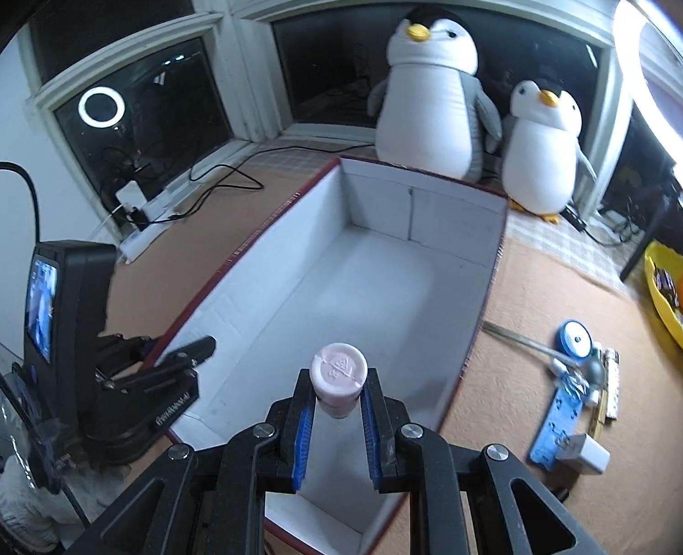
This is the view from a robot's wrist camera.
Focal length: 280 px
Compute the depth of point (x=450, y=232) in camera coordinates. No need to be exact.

Approximately 30cm.

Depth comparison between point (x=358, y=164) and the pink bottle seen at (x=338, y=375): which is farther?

Point (x=358, y=164).

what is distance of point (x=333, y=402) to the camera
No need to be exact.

Approximately 10cm.

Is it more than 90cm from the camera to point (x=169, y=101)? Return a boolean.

False

